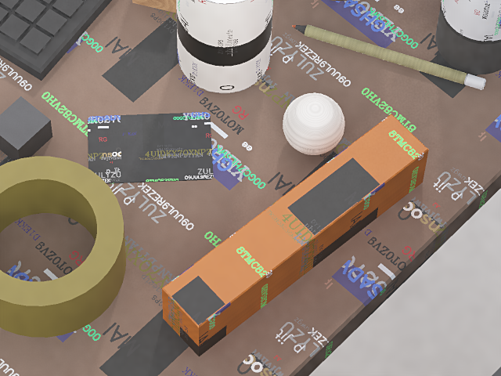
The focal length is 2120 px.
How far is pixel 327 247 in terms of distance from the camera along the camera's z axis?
1.426 metres

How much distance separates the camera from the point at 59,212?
1449mm

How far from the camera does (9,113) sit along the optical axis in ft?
4.798

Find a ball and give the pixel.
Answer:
(313, 124)

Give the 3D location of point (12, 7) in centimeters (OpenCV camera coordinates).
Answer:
(-17.0, -12.8, 151.2)

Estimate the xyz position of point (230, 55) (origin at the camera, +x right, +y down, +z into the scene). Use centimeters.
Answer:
(-1.4, -9.1, 145.2)

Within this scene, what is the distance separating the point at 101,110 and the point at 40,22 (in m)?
0.078

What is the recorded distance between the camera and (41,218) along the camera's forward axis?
1450 mm

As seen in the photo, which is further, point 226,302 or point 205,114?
point 205,114

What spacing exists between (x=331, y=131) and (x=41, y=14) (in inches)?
9.06

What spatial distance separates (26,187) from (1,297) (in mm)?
87

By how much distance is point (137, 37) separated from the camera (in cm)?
152.1

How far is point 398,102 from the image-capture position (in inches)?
59.05

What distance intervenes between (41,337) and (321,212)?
0.203 meters

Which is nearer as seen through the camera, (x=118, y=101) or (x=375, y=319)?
(x=118, y=101)

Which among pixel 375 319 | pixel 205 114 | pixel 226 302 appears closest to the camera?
pixel 226 302

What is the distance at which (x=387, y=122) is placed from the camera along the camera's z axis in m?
1.437

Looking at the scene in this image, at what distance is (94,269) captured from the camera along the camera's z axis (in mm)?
1378
